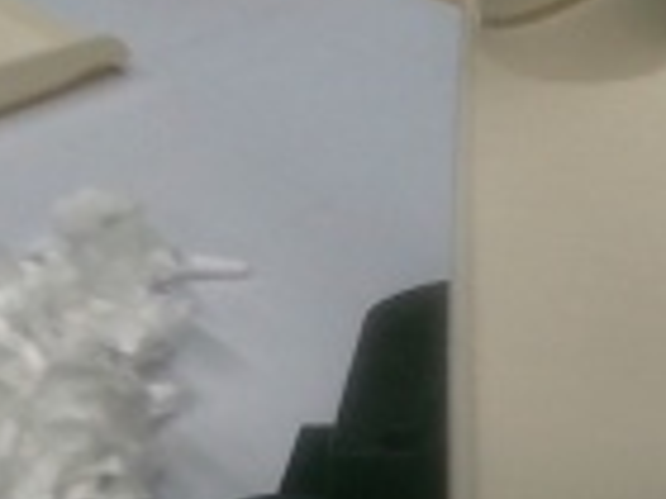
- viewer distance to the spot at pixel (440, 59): 42.5 centimeters
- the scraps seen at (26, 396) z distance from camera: 24.0 centimeters
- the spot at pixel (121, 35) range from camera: 44.0 centimeters
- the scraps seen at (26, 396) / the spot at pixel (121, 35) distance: 23.3 centimeters
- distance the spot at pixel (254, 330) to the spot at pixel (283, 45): 17.9 centimeters
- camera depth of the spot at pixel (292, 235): 32.7 centimeters
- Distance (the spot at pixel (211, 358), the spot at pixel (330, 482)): 20.3 centimeters
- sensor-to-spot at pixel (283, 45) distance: 43.6 centimeters
